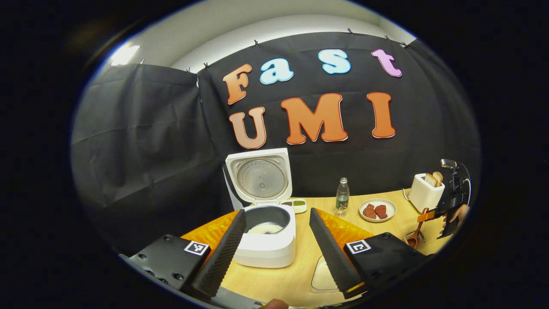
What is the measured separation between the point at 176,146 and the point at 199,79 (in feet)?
2.845

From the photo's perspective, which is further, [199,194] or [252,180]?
[199,194]

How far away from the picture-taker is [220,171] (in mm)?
1167

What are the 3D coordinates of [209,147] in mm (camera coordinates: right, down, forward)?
(-562, -87, 1095)

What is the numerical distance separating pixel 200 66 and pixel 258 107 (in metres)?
0.989

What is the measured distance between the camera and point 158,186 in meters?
0.582

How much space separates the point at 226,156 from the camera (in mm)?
1174

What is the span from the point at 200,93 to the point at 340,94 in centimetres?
120.1

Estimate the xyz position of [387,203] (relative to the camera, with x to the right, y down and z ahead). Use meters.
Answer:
(0.594, 0.279, 0.504)

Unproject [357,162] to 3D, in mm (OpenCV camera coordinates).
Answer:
(483, 38, 692)

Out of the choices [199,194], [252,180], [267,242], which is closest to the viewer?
[267,242]

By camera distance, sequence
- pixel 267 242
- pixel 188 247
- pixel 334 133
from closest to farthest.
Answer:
pixel 188 247 → pixel 267 242 → pixel 334 133

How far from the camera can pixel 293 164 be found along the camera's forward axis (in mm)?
882

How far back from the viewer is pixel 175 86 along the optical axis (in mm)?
782

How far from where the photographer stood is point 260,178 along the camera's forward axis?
1.724 ft

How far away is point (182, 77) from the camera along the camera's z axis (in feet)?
2.783

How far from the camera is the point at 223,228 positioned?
98mm

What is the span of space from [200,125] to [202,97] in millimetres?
336

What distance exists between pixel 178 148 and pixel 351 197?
1196 millimetres

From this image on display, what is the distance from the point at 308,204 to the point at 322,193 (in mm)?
157

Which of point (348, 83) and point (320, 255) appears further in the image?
point (348, 83)

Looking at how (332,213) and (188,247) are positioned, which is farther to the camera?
(332,213)

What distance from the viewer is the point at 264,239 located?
31.0 cm
